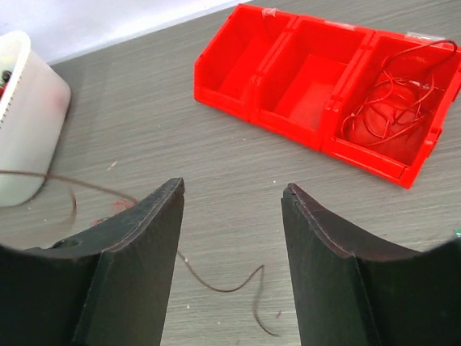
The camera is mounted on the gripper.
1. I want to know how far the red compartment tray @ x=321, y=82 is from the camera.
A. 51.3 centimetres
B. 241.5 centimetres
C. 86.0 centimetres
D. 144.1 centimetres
A. 51.3 centimetres
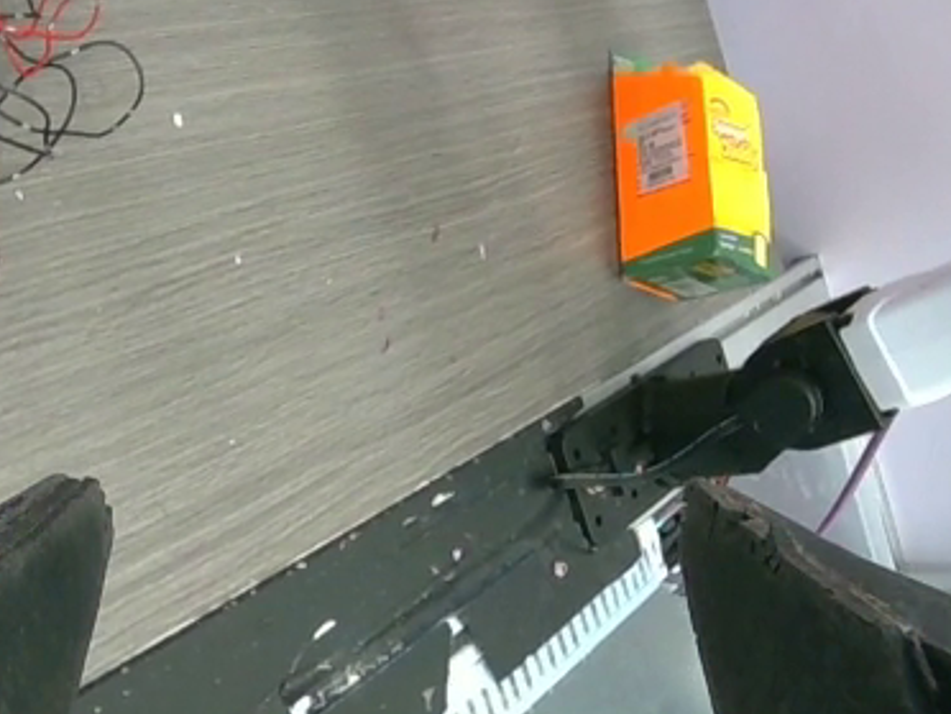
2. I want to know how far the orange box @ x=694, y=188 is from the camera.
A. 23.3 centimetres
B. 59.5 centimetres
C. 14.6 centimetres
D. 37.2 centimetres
B. 59.5 centimetres
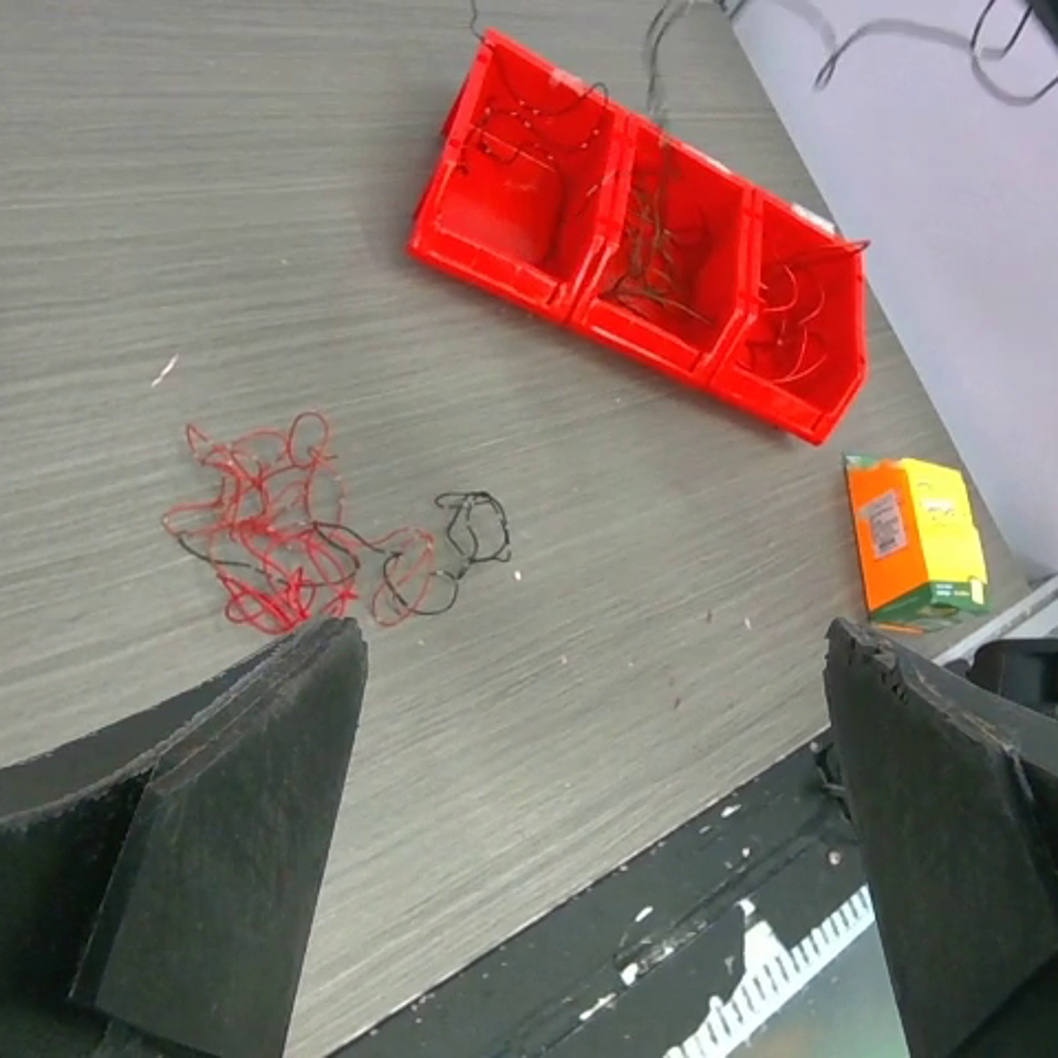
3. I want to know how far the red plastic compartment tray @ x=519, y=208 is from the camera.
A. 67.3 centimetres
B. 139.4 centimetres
A. 67.3 centimetres
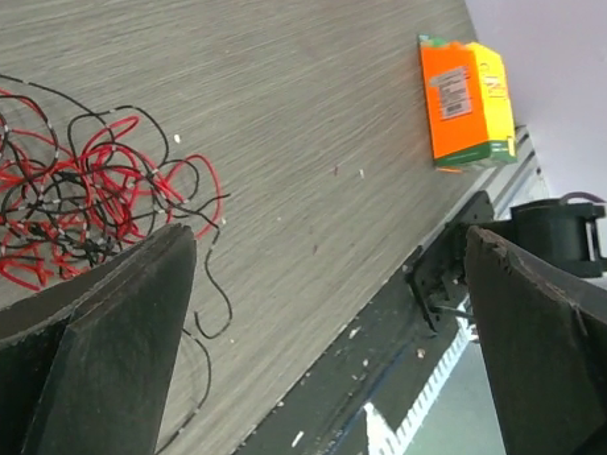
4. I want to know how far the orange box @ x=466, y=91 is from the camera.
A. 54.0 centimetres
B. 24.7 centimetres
A. 54.0 centimetres
